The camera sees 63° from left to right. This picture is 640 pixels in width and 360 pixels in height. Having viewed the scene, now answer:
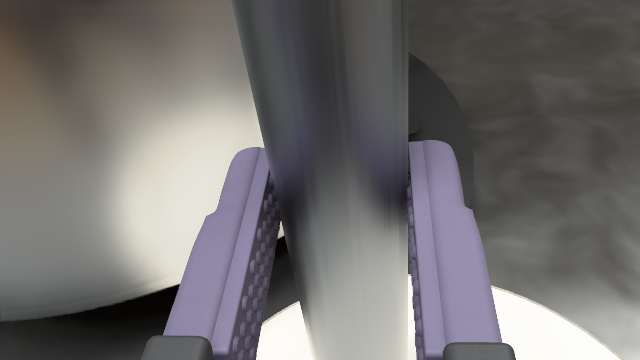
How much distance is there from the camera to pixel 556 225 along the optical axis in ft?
1.125

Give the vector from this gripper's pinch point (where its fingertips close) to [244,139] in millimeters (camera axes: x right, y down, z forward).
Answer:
(-41, -17, 118)

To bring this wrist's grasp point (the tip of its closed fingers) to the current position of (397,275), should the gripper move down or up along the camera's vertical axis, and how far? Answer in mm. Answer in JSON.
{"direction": "down", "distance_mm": 27}

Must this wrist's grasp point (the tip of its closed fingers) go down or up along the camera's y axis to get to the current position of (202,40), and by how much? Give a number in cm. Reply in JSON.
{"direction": "up", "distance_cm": 5.4}

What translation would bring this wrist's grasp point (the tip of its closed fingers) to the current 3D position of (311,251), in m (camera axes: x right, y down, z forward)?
(-0.008, 0.019, -0.009)

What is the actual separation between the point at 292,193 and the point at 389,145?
0.92 inches

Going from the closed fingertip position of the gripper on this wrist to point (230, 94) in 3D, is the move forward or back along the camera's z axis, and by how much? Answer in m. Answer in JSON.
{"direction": "forward", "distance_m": 0.103}

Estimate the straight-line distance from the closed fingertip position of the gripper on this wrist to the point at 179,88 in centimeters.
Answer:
11.6

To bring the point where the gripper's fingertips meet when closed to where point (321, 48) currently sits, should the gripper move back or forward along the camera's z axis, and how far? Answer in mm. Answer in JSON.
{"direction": "back", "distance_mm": 45}

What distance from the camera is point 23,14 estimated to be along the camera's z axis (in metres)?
0.184

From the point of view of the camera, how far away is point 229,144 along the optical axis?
9.62 inches

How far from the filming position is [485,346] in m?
0.079

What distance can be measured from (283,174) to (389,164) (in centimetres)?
2.2

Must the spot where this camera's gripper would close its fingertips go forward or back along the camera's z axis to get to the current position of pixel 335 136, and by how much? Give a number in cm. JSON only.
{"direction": "back", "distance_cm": 3.3}

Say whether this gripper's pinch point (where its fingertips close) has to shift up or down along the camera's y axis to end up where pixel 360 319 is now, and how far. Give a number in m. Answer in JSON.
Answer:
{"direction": "down", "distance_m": 0.038}

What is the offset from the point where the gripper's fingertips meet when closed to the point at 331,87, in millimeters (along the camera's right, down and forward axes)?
(-4, -13, -40)

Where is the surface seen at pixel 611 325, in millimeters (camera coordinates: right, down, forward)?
(158, 79, 286)

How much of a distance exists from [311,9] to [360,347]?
97mm

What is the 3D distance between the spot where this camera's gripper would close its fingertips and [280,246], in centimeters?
22.7

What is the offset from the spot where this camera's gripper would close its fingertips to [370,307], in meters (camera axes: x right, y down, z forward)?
(0.007, 0.035, 0.003)
